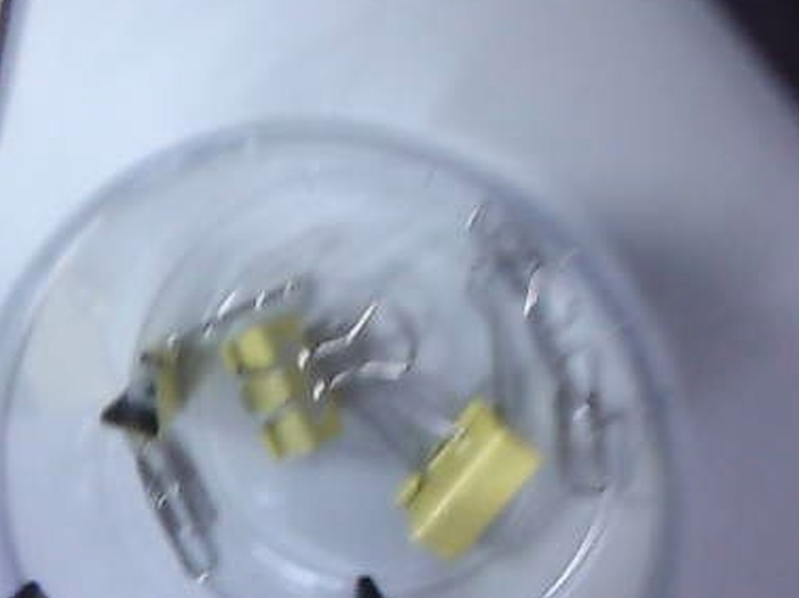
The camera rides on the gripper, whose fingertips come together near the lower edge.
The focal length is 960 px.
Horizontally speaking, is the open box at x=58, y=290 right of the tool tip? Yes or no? No.
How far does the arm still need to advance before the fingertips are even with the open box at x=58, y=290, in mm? 105 mm.
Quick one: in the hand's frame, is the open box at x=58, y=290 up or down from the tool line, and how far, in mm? Down: 40 mm.
